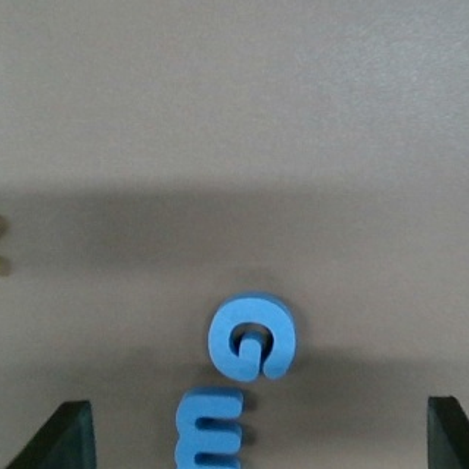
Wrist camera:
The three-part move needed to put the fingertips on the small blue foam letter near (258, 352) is 0.003 meters to the left, 0.002 meters up and 0.039 meters forward.
